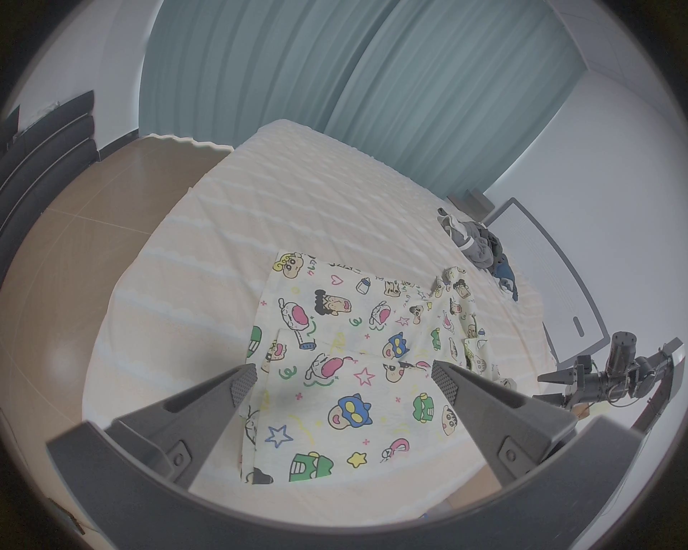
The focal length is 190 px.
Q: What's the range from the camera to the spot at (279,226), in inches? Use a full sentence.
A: The spot at (279,226) is at a depth of 13.1 in.
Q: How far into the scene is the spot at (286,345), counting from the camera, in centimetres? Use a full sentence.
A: The z-distance from the camera to the spot at (286,345) is 20.4 cm.
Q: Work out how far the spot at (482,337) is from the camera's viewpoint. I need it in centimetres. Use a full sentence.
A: Relative to the camera, the spot at (482,337) sits at a depth of 36.8 cm.
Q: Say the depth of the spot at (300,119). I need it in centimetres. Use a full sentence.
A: The distance from the camera to the spot at (300,119) is 104.0 cm.
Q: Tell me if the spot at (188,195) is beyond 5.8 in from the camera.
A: yes
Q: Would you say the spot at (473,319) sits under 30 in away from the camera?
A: yes
